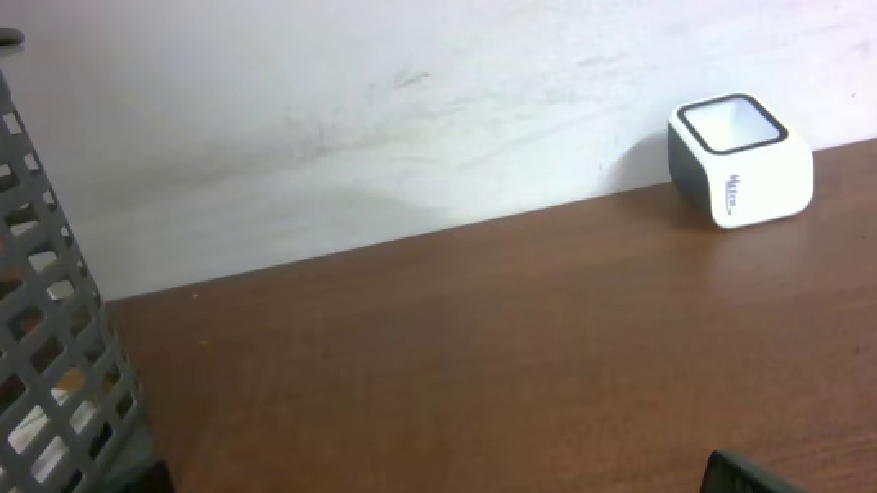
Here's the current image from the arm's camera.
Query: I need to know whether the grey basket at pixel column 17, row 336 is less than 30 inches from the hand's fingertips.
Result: Yes.
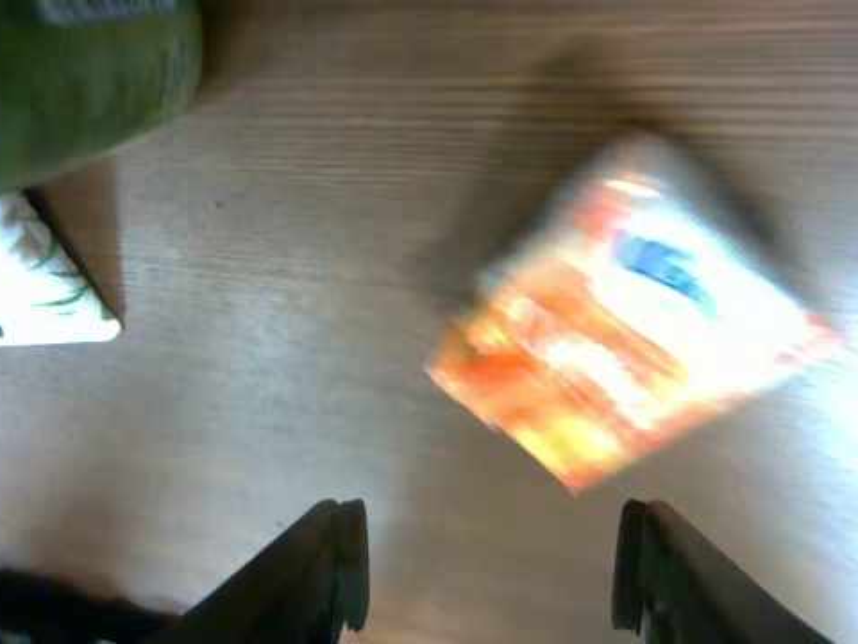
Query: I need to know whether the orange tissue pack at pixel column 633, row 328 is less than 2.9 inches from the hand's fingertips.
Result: Yes.
